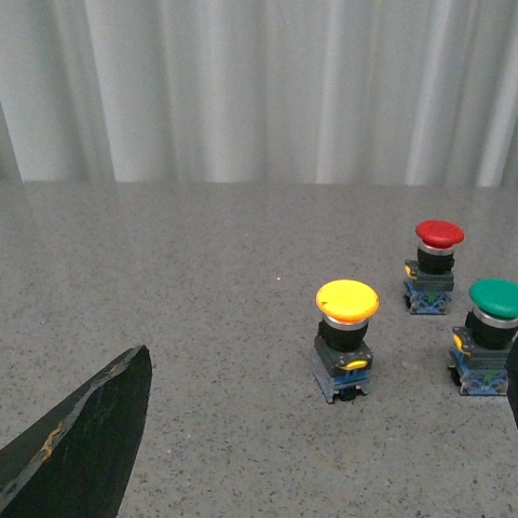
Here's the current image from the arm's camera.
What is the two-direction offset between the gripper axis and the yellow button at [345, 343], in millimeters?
It's 30 mm right and 105 mm down.

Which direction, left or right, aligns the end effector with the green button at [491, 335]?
Right, as far as I can tell.

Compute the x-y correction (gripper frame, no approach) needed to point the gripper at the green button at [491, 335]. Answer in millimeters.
Shift 123 mm right and 103 mm down.

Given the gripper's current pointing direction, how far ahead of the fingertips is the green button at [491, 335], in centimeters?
About 13.4 cm.

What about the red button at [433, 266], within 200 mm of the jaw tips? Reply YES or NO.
NO

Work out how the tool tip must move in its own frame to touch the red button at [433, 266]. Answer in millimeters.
The gripper should go 116 mm right, 108 mm down and 228 mm forward.

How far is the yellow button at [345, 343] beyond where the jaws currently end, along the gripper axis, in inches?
That'd be 5.0 in.

